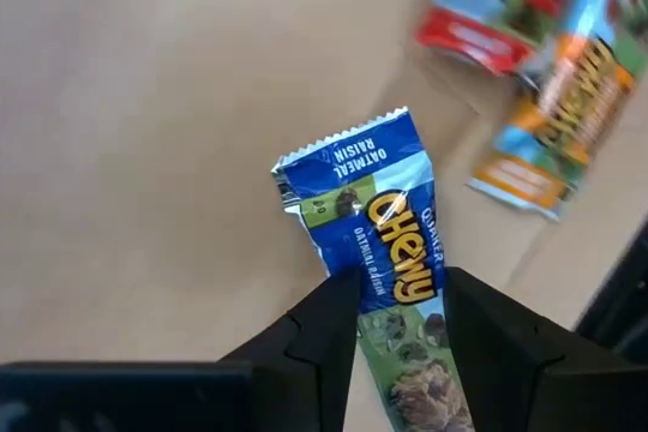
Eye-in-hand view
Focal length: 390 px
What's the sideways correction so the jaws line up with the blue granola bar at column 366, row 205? left 1.1 centimetres
